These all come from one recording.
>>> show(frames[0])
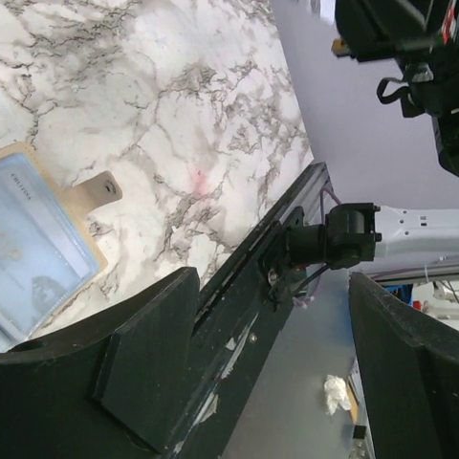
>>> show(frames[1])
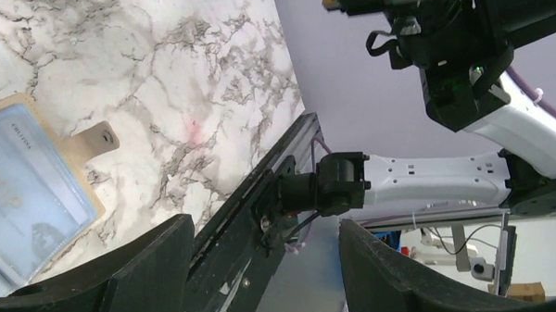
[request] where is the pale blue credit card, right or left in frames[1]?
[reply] Left.
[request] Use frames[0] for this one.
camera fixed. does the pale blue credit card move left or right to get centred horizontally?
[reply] Right.
